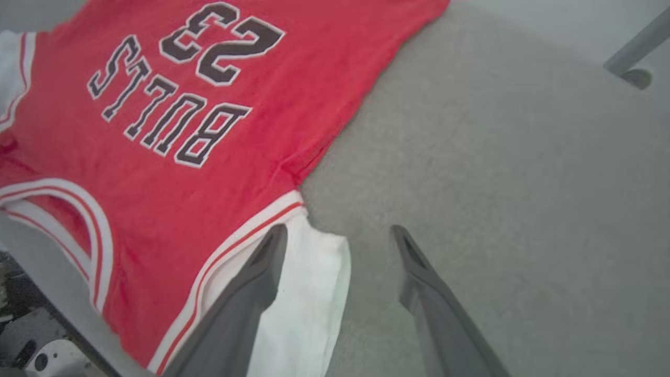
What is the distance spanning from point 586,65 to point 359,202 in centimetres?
28.2

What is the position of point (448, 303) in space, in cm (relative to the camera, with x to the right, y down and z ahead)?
(3.1, 2.6, 7.0)

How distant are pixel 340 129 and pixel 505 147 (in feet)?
0.452

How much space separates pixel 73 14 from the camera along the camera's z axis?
0.279m

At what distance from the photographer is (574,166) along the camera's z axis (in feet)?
0.685

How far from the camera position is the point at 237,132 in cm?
20.9

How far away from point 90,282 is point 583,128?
43.0 cm

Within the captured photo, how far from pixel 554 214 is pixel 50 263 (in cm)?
41.1

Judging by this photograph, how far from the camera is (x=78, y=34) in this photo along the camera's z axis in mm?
258

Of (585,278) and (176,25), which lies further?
(176,25)

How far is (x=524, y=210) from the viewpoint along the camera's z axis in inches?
7.74

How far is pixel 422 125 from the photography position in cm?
21.7

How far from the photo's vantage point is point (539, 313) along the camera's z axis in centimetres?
17.7

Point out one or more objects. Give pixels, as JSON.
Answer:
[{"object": "grey metal leg", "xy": [636, 52]}]

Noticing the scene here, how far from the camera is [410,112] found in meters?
0.221

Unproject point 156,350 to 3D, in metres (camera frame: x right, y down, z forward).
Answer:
(-0.121, 0.096, 0.171)

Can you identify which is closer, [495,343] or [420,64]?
[495,343]
